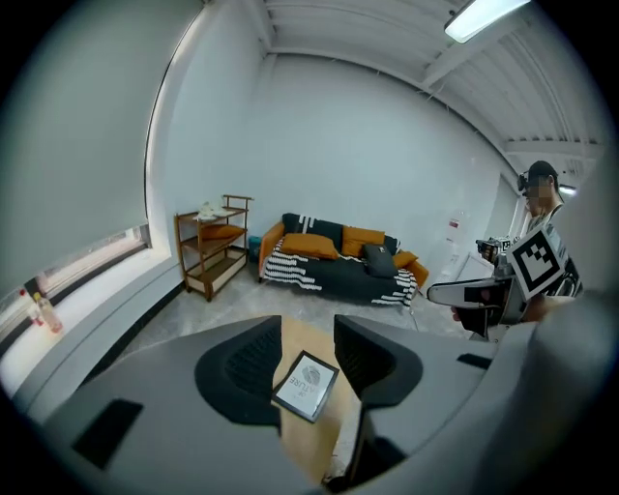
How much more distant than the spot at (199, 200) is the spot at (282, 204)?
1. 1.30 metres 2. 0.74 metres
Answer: 2
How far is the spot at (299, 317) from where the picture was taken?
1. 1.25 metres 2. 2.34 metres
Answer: 1
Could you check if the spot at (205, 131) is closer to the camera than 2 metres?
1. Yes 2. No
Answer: 1
